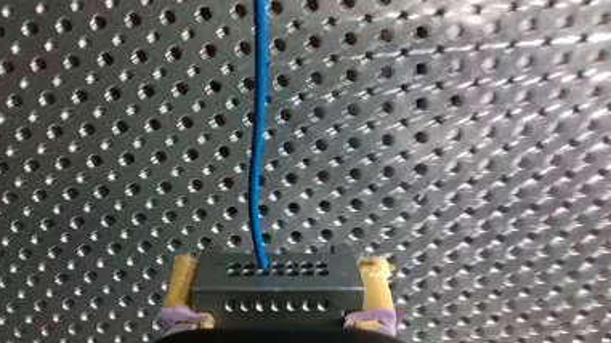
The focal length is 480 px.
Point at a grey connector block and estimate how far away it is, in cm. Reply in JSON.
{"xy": [300, 294], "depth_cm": 9.8}
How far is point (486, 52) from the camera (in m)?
0.27
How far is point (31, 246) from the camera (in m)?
0.32
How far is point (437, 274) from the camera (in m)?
0.31
